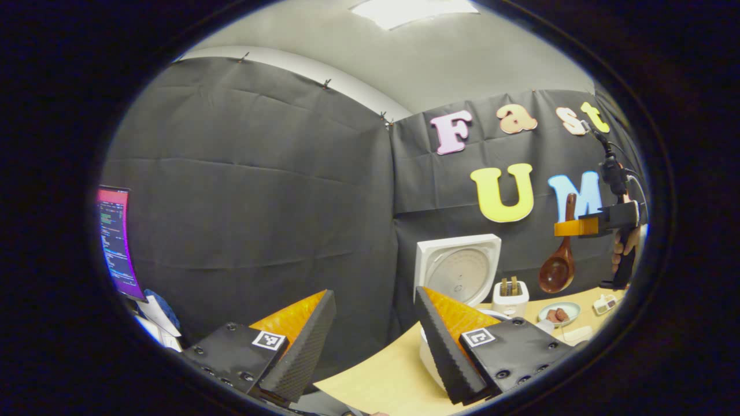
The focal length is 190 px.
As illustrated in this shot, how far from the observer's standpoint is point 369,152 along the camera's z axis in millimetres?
1157

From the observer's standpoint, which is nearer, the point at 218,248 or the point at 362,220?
the point at 218,248

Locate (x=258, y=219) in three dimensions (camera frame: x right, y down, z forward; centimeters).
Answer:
(-42.1, 3.8, 59.9)

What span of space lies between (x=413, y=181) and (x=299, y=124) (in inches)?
31.51

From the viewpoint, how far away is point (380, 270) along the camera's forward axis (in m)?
1.06

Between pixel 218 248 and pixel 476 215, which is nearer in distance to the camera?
pixel 218 248

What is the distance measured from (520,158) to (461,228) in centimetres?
56.0

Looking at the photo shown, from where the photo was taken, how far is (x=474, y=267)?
434 mm

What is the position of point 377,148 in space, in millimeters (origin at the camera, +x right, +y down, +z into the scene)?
(50, -495, 1237)

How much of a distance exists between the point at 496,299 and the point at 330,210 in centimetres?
83.7

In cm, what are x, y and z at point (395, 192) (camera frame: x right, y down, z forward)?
(17.5, -14.1, 127.7)

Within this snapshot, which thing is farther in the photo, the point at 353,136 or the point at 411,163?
the point at 411,163

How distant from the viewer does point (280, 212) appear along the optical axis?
2.209 ft

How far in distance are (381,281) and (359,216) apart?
0.47m

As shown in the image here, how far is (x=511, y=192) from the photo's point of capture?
0.73 m

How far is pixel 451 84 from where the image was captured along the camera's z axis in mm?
1989

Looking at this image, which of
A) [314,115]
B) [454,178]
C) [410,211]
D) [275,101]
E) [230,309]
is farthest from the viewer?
[410,211]

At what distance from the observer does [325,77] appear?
1.71 metres

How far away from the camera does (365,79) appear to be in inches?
86.51

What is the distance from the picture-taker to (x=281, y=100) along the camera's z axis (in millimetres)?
687

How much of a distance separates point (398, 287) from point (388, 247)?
0.32 m

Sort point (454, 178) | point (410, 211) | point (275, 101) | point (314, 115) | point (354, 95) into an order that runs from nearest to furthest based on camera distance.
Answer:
point (275, 101), point (314, 115), point (454, 178), point (410, 211), point (354, 95)

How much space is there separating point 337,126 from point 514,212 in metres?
1.10
